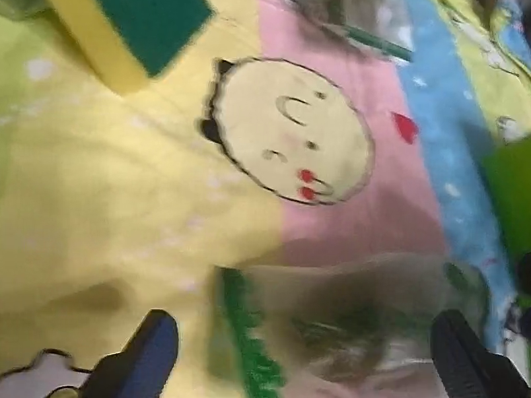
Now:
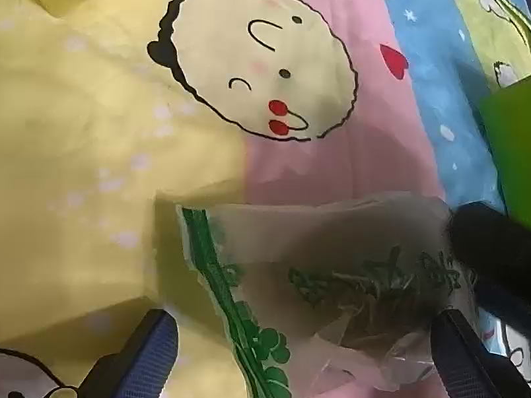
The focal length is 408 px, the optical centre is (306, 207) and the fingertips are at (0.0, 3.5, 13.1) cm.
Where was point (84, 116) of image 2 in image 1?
[150, 184]
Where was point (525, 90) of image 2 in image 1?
[525, 144]
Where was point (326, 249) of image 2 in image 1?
[346, 301]
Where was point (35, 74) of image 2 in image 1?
[107, 147]
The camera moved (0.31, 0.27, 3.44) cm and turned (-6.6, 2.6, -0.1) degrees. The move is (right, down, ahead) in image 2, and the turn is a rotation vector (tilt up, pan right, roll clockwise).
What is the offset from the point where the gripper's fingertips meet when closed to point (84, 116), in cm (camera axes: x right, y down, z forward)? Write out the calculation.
In image 1: (150, 184)
Lens distortion: too large to triangulate
Depth ≈ 11.9 cm
Right of the camera ≈ -7.4 cm
Down from the camera ≈ -3.0 cm
From the fingertips = (right, down, depth) − fingertips = (-7.4, -3.0, 11.9) − (0.0, 3.5, 13.1) = (-7.4, -6.5, -1.2) cm
Would closing now pinch that exact spot? no
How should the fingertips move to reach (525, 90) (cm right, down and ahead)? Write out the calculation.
In image 1: (525, 144)
Lens distortion: too large to triangulate
Depth ≈ 23.9 cm
Right of the camera ≈ 14.8 cm
Down from the camera ≈ -8.0 cm
From the fingertips = (right, down, depth) − fingertips = (14.8, -8.0, 23.9) − (0.0, 3.5, 13.1) = (14.8, -11.5, 10.8) cm
Would closing now pinch that exact spot? no
